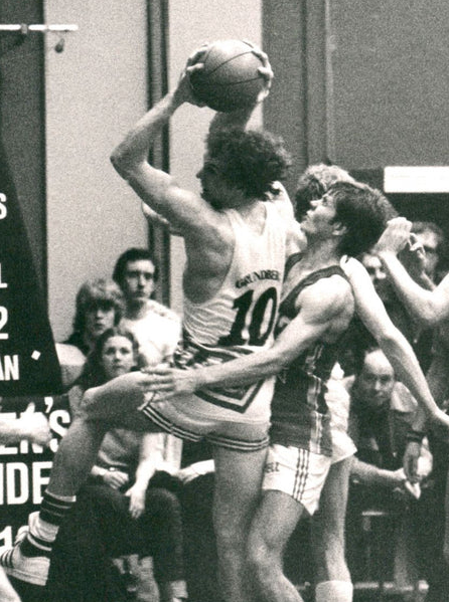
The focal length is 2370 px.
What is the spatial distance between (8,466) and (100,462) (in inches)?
44.3

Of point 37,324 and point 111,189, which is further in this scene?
point 111,189

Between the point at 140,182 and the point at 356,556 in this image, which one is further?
the point at 356,556

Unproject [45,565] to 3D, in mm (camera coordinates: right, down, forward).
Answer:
(-670, 993, 8889)

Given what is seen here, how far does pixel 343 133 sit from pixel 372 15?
0.60 metres

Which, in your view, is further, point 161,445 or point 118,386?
point 161,445

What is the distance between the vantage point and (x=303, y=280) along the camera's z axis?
8908 millimetres

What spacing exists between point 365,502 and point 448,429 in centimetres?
208

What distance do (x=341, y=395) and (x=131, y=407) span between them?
144 centimetres

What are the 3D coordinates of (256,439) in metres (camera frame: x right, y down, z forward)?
(0.12, 0.51, 8.76)

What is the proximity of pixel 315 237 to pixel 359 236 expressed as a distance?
169 millimetres

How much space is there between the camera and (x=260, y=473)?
8.83 m

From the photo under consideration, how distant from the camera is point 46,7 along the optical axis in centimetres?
1171

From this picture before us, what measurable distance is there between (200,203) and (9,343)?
4.73 feet

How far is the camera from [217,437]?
28.7 feet

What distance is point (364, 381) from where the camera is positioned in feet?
35.6

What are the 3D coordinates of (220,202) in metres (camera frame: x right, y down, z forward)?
(-0.01, -0.36, 8.74)

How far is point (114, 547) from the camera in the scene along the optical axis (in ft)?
33.9

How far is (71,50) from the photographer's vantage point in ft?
40.8

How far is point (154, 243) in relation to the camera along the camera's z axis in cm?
1218

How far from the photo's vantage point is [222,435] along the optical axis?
28.6 feet
